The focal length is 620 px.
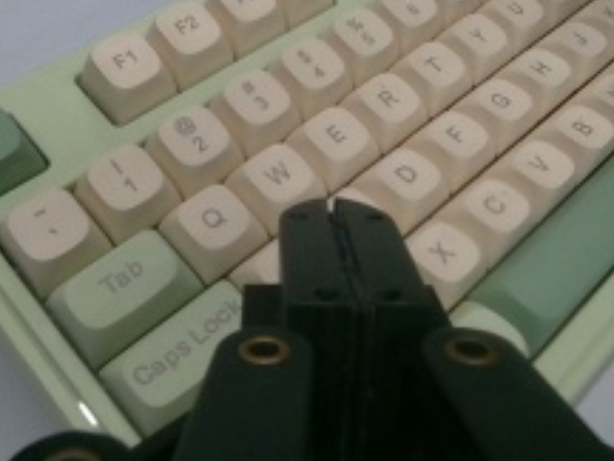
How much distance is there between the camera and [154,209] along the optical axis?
13.3 cm

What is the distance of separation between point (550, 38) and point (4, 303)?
0.526 feet

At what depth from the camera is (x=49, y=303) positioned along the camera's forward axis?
0.399 feet

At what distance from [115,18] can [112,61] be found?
0.241ft

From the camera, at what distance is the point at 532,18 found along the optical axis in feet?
0.597

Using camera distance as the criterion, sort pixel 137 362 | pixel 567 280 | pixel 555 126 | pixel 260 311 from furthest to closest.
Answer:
pixel 555 126, pixel 567 280, pixel 137 362, pixel 260 311

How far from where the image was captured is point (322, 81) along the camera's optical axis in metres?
0.155

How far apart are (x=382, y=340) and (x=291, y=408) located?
1.8 cm

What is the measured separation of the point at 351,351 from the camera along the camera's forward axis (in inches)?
3.00

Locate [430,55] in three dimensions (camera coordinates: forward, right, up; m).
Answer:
(0.167, 0.033, 0.047)

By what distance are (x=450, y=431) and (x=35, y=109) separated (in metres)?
0.125

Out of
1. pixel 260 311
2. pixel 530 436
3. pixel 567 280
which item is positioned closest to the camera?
pixel 530 436

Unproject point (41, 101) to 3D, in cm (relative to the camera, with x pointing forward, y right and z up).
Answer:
(14.6, -6.5, 3.2)

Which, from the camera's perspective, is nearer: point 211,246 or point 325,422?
point 325,422

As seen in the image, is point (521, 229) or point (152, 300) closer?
point (152, 300)

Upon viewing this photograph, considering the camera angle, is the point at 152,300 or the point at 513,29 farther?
the point at 513,29

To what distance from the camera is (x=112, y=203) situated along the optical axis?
0.128m

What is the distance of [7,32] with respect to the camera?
198 mm

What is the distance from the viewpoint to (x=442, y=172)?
149 millimetres

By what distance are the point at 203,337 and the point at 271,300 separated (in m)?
0.038

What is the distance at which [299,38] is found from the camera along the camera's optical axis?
16.9cm

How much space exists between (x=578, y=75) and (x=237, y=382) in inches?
5.96

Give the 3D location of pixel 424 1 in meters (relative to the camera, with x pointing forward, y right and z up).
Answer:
(0.175, 0.033, 0.064)
